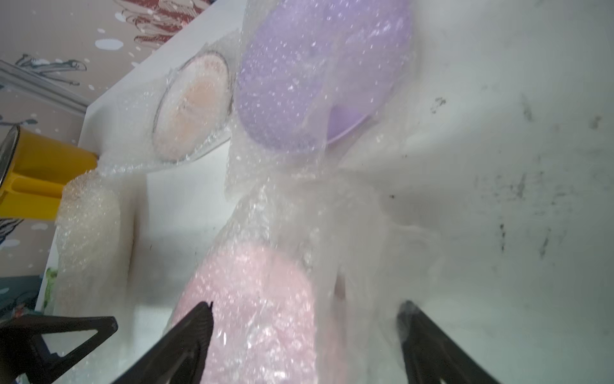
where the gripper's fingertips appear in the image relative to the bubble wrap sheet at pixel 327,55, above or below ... below
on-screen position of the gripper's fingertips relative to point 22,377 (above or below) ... above
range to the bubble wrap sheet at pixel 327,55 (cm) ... 22
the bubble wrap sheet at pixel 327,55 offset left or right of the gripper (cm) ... 2 to the right
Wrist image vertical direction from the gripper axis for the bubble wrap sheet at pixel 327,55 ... up
